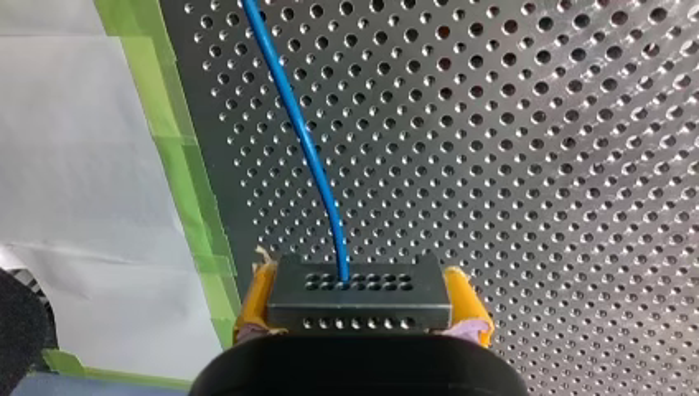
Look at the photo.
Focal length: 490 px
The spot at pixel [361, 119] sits 36.6 centimeters from the camera.
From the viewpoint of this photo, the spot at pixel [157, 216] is 47.6 centimeters away.
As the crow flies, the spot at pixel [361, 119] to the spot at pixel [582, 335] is 27.7 centimeters.
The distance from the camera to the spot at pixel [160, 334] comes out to 59.2 centimeters.
